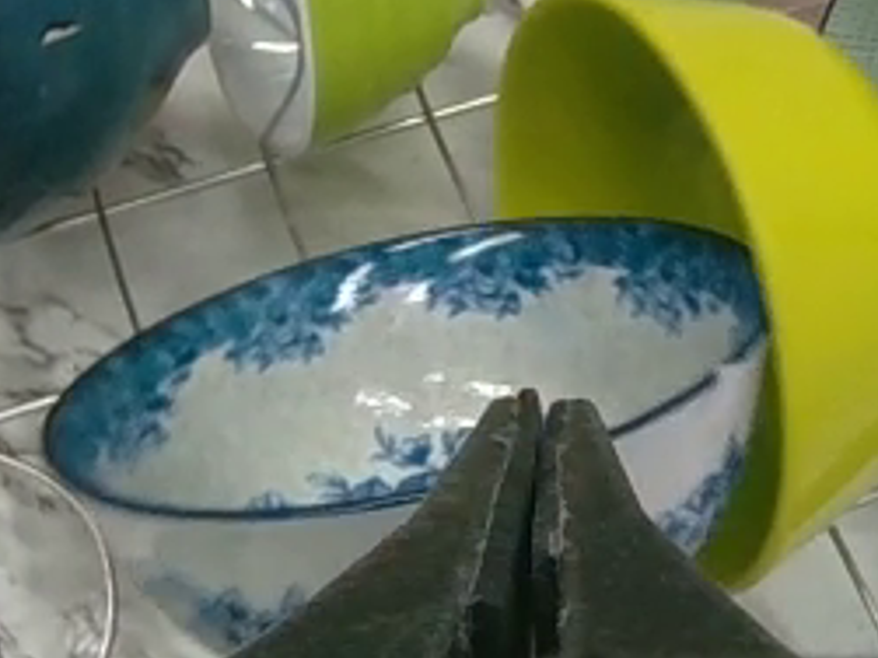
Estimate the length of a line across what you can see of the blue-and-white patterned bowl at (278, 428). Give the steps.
Physical size ≈ 9.8 cm
Edges: (82, 490), (764, 349)
Apparent size = √((764 - 82)² + (490 - 349)²) = 696 px
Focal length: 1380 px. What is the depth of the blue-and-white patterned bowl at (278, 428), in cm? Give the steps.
Depth = focal length · physical size / apparent size = 1380 · 9.8 / 696 = 19.4 cm
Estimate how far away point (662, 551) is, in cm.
10.0
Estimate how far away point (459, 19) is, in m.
0.30
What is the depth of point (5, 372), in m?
0.33
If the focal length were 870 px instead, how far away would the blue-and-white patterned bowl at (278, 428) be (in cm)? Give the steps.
Depth = focal length · physical size / apparent size = 870 · 9.8 / 696 = 12.2 cm
